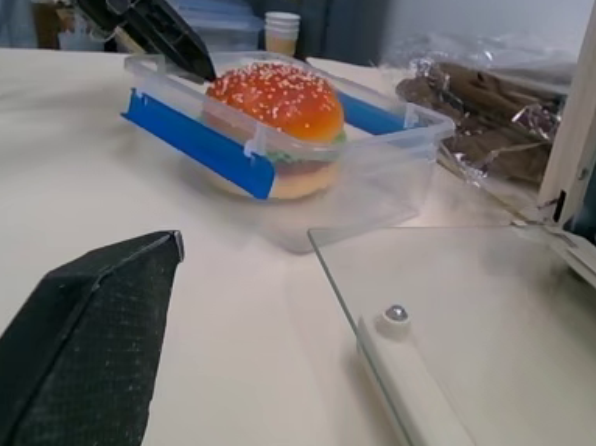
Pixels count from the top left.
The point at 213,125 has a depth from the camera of thirty-seven centimetres.
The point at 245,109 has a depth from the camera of thirty-eight centimetres.
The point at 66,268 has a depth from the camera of eight centimetres.
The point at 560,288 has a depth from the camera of thirty-five centimetres.
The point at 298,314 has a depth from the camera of thirty-one centimetres.
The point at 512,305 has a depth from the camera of thirty-three centimetres.
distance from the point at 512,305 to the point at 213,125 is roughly twenty centimetres
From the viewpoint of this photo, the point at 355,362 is twenty-eight centimetres away.
